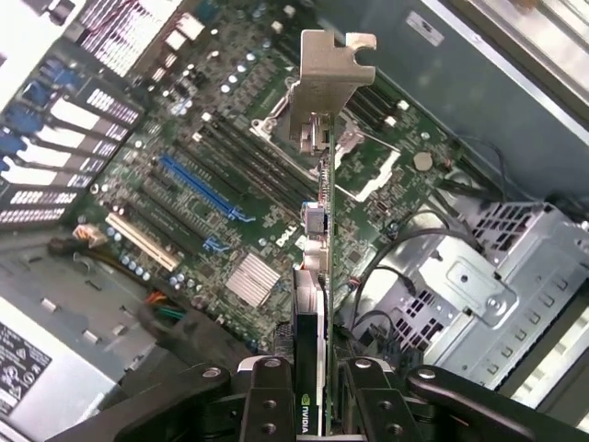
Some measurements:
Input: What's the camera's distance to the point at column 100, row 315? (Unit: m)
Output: 0.298
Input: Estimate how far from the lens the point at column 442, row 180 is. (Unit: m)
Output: 0.393
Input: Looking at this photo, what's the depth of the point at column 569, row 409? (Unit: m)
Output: 0.248
